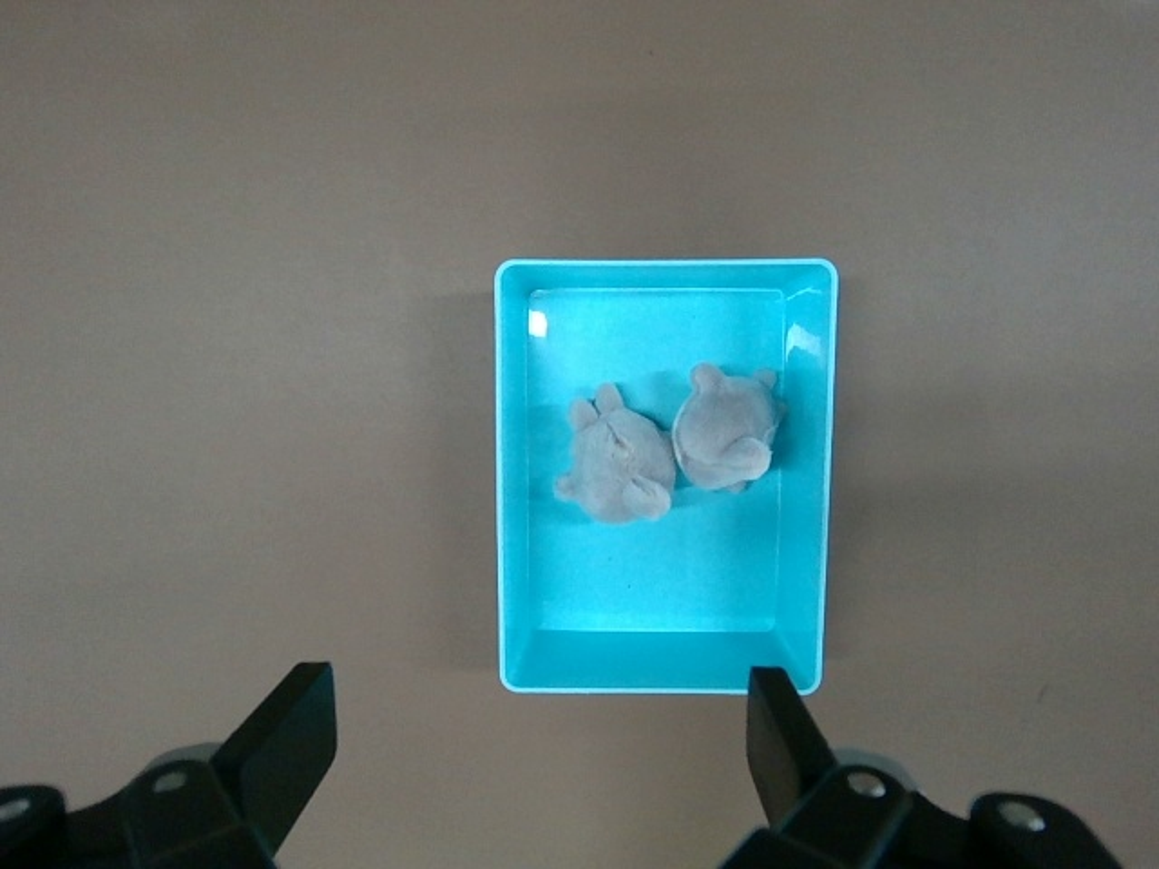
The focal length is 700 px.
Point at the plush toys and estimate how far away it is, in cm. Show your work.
Pixel: (613, 460)
Edge pixels: (606, 524), (630, 410)
Size in the image = √((630 − 606)² + (524 − 410)²) = 116 px
Physical size ≈ 9.3 cm
Depth = focal length × physical size / size in the image = 700 × 9.3 / 116 = 56.1 cm
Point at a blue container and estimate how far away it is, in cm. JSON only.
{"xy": [654, 598], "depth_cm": 62.7}
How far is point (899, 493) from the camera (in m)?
0.609
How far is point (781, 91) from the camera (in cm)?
57.6
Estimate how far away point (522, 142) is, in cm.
58.5
